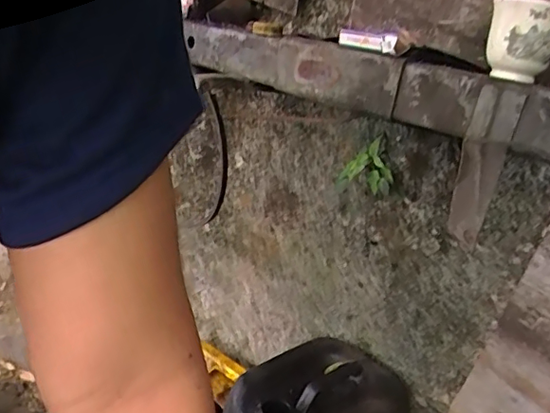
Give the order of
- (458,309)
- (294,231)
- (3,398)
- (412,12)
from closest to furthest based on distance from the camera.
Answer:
(412,12)
(458,309)
(294,231)
(3,398)

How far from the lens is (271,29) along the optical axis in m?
0.773

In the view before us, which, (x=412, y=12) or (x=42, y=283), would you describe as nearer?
(x=42, y=283)

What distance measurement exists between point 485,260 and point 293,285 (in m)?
0.408

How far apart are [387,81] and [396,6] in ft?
0.509

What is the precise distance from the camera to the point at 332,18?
82.7 centimetres

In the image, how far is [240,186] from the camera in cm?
107.3

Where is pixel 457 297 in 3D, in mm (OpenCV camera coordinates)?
(278, 139, 818)

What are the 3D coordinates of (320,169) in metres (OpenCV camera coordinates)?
(0.079, -0.065, 0.927)

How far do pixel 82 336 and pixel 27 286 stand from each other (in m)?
0.037

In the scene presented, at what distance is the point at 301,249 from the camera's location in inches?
39.92

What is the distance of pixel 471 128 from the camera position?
1.893 feet

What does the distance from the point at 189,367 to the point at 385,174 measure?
1.946 ft

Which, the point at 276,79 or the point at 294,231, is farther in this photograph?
the point at 294,231

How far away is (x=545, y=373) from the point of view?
72.5 cm

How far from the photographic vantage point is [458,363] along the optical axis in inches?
33.25

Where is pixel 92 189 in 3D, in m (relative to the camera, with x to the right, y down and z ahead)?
(-0.083, -0.008, 0.244)

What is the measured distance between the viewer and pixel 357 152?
2.823 feet

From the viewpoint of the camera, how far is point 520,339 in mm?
742

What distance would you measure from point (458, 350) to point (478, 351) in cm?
3.7

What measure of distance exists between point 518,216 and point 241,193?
53.9 cm

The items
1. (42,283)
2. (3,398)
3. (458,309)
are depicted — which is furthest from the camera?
(3,398)

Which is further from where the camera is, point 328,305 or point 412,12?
point 328,305
